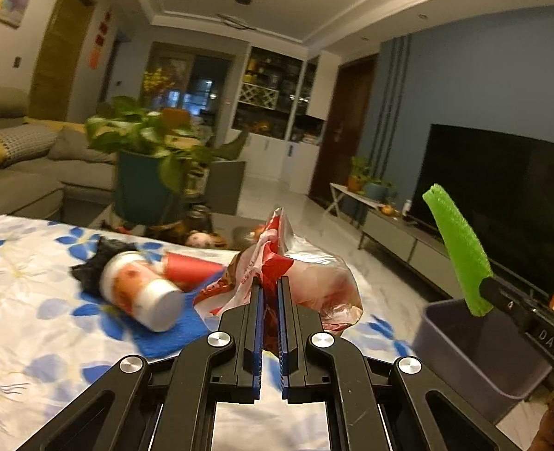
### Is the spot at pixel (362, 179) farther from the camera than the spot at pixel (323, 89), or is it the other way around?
the spot at pixel (323, 89)

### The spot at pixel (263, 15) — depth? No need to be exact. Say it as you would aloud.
eleven feet

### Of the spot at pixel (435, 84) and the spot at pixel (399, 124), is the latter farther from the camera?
yes

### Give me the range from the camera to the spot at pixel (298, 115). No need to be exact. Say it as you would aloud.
fifteen feet

